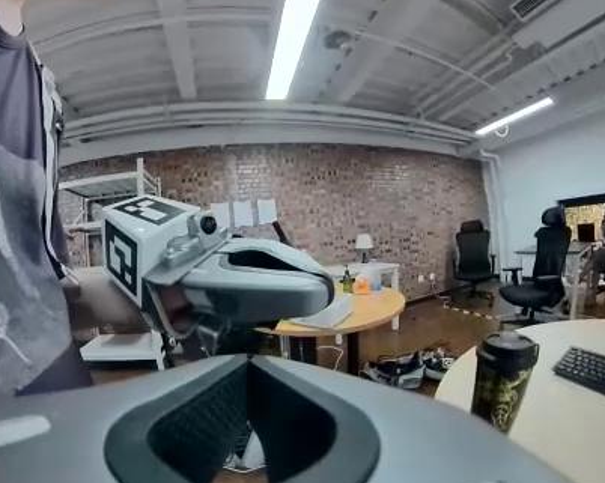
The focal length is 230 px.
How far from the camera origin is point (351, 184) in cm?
303.7

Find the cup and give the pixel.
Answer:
[504,381]

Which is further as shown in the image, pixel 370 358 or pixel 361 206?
pixel 361 206

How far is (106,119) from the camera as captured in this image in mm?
1645

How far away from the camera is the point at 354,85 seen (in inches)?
85.72

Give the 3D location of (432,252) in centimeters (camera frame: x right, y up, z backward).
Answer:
(205.7, -15.6, -348.5)

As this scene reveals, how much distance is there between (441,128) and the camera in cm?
306.8

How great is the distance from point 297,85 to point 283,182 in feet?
3.96

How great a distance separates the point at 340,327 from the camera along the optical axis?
898 millimetres

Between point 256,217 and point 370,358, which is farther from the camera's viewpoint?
point 256,217

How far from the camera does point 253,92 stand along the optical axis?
8.030 feet

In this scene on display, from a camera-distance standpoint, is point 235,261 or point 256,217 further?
point 256,217

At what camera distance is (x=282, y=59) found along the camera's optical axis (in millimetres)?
1352

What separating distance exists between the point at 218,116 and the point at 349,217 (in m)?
2.00

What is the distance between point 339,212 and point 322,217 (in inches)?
9.55

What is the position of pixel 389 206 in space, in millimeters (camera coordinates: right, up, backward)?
(1233, 486, -3228)

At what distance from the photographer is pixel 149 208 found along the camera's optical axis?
0.17 meters

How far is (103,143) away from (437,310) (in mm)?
4785
